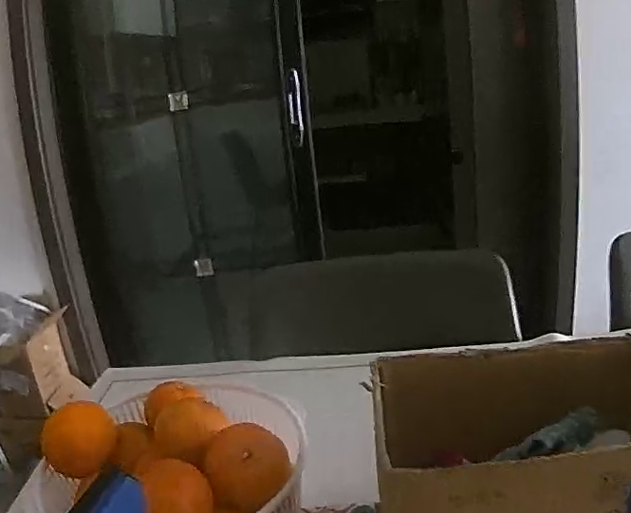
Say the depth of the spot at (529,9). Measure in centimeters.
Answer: 153.1 centimeters
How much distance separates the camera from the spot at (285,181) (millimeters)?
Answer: 1666 millimeters
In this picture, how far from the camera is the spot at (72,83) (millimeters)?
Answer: 1611 millimeters
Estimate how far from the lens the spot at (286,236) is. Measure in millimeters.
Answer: 1719 millimeters
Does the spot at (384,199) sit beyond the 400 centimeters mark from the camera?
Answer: no
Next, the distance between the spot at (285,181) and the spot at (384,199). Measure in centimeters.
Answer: 36.2 centimeters
